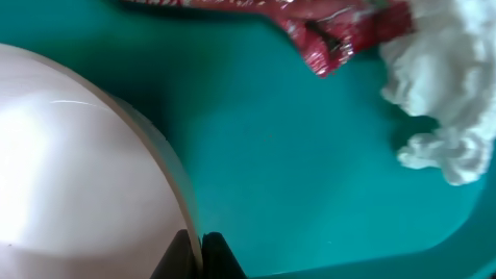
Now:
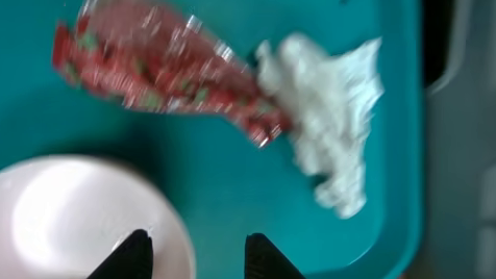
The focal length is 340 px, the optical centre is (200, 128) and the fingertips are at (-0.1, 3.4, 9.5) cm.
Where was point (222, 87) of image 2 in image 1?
out of view
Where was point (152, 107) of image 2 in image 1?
out of view
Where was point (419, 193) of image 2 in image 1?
out of view
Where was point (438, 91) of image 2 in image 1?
out of view
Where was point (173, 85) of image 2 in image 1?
out of view
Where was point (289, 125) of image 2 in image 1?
[392, 28]
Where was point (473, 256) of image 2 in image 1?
out of view
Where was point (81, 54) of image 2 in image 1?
out of view
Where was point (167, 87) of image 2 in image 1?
out of view
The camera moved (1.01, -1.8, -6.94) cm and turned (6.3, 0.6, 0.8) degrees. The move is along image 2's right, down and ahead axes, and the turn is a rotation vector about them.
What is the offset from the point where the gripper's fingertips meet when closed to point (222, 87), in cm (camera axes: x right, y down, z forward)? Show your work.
Same point in image 1: out of view, so can't triangulate
Estimated depth: about 17.1 cm
Right of the camera = (x - centre x) * depth / focal length = (222 - 200) * 17.1 / 340 = 1.1 cm
Down from the camera = (y - centre y) * depth / focal length = (87 - 128) * 17.1 / 340 = -2.1 cm
From the fingertips = (right, down, depth) - fingertips = (1.1, -2.1, 17.1) - (-0.1, 3.4, 9.5) = (1.2, -5.5, 7.6) cm
If I closed now, would that point be between the fingertips? no
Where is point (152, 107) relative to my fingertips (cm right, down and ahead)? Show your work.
Same point in image 1: out of view, so can't triangulate
Estimated depth: about 17.8 cm
Right of the camera = (x - centre x) * depth / focal length = (152 - 200) * 17.8 / 340 = -2.5 cm
Down from the camera = (y - centre y) * depth / focal length = (107 - 128) * 17.8 / 340 = -1.1 cm
From the fingertips = (right, down, depth) - fingertips = (-2.5, -1.1, 17.8) - (-0.1, 3.4, 9.5) = (-2.4, -4.5, 8.3) cm
If I closed now, would that point be between the fingertips? no
